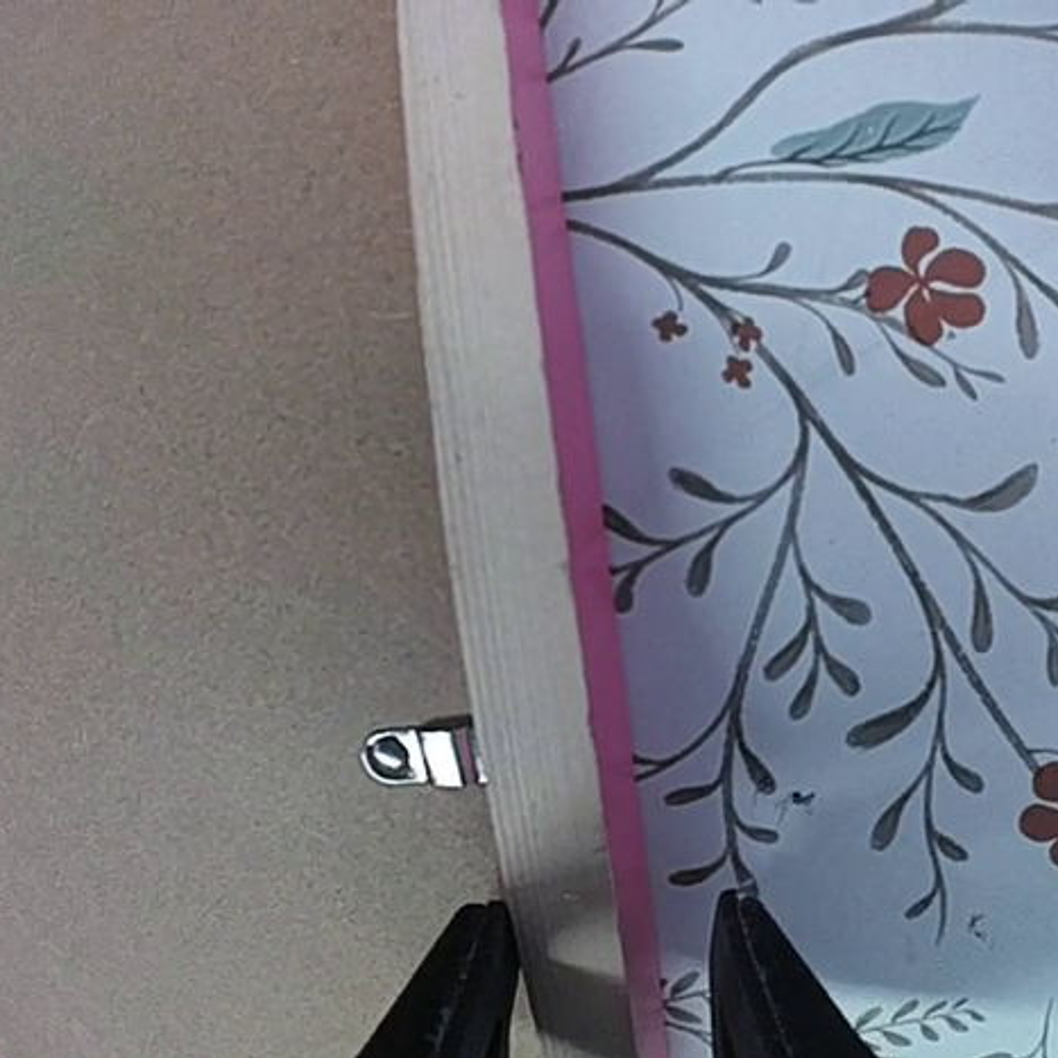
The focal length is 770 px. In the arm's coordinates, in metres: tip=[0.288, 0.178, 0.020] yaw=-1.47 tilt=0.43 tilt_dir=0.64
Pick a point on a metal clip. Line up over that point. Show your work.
Metal clip: pixel (436, 753)
Spot straight below the gripper: (608, 935)
Offset right in the picture ≈ -0.022 m
Offset up in the picture ≈ 0.025 m
Picture right, in the arm's axes = (cos(yaw), sin(yaw)) = (cos(-1.47), sin(-1.47)) = (0.101, -0.995)
Picture up, in the arm's axes = (-sin(yaw), cos(yaw)) = (0.995, 0.101)
Move = offset right × picture right + offset up × picture up = -0.022 × (0.101, -0.995) + 0.025 × (0.995, 0.101) = (0.023, 0.024) m
Target = tip + move = (0.288, 0.178) + (0.023, 0.024) = (0.311, 0.202) m
Distance to move = √(0.023² + 0.024²) = 0.033 m
Lined up already (within 0.02 m)? 0.033 ≥ 0.02, so no
